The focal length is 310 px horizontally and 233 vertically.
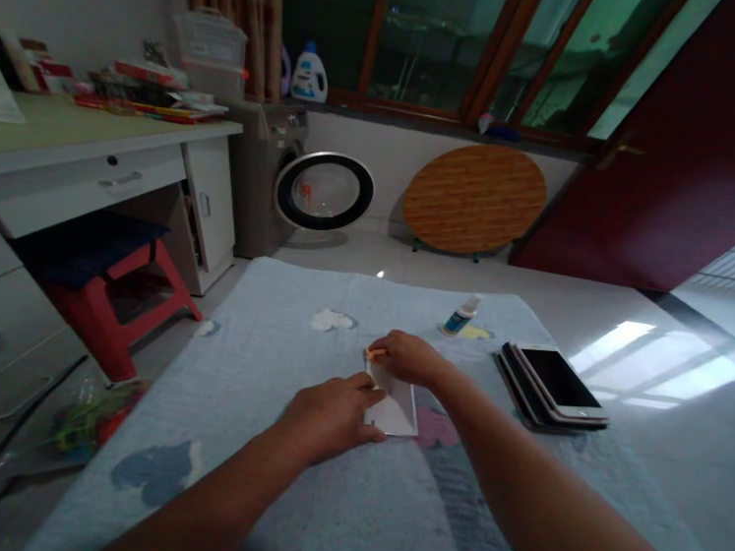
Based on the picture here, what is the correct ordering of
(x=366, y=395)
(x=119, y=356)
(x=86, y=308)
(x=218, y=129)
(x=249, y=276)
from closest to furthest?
(x=366, y=395) → (x=249, y=276) → (x=86, y=308) → (x=119, y=356) → (x=218, y=129)

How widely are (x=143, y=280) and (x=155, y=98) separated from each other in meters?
0.819

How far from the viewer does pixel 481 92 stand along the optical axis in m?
1.638

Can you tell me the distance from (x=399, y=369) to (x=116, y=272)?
758mm

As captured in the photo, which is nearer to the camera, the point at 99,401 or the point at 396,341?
the point at 396,341

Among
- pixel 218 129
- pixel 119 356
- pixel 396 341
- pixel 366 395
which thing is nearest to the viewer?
pixel 366 395

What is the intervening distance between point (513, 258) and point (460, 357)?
6.596ft

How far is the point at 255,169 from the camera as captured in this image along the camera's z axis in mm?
1207

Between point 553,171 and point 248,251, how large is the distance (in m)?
1.751

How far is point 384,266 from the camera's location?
2.063 metres

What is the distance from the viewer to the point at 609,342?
9.063 feet

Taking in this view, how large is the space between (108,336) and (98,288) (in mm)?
197

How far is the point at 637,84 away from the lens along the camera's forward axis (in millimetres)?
1497

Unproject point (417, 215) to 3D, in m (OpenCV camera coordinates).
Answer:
(0.311, -0.493, 1.944)

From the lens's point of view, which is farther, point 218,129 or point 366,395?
point 218,129

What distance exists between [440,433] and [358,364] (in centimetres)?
14.9

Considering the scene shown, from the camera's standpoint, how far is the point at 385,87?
7.920ft

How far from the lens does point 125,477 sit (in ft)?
0.862

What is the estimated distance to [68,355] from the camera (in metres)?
0.612

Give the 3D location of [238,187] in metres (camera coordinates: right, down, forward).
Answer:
(-0.525, -0.478, 1.248)

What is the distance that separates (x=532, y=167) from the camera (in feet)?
5.766

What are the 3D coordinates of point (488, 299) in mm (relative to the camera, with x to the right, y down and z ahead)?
(260, 69, 665)

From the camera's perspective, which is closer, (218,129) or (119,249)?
(119,249)
